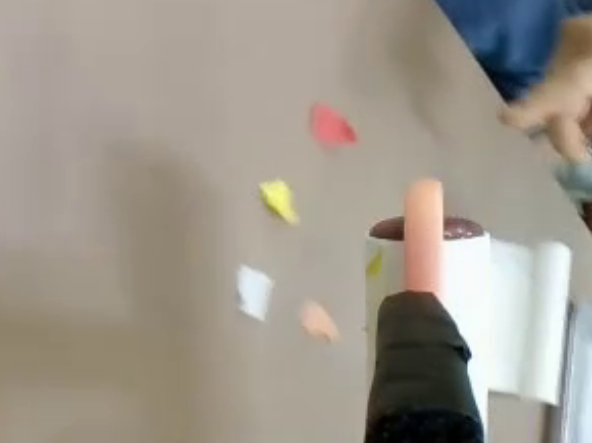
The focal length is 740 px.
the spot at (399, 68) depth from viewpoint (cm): 46
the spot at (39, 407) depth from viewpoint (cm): 23
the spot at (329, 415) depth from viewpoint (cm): 39
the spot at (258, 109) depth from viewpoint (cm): 34
